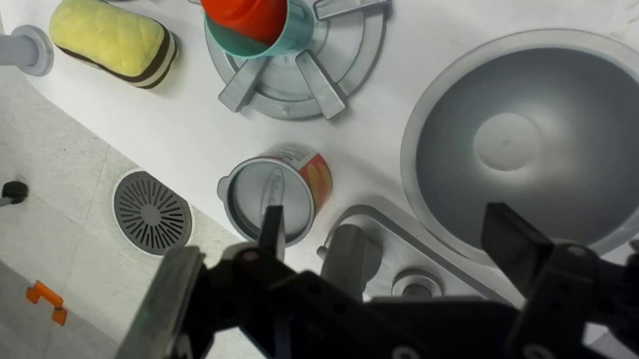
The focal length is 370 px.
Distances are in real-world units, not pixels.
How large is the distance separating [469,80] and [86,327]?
1555 millimetres

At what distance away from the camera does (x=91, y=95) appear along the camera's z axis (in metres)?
0.344

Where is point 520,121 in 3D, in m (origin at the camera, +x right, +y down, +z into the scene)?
(0.148, -0.044, 0.271)

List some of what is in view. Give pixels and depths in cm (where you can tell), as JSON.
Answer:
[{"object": "tap nozzle", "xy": [344, 257]}, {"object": "round sink bowl", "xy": [414, 144], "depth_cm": 26.3}, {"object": "teal cup", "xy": [297, 34], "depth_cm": 23.1}, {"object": "upright can", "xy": [271, 194], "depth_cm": 25.9}]

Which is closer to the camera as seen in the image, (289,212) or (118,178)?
(289,212)

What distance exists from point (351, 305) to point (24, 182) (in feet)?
4.932

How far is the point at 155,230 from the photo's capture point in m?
1.091

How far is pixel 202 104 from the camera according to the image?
0.314m

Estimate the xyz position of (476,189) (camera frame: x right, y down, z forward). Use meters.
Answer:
(0.122, 0.007, 0.286)

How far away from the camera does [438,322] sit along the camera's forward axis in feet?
0.289

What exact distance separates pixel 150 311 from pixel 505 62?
9.81 inches

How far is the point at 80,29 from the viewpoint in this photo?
0.281 m

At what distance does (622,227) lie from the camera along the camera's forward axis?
0.242 metres

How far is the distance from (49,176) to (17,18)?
1031 mm

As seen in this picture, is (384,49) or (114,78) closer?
(384,49)

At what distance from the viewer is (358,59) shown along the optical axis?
0.262 meters

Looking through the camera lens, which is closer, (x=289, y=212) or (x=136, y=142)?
(x=289, y=212)

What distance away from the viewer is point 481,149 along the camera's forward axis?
0.283 meters
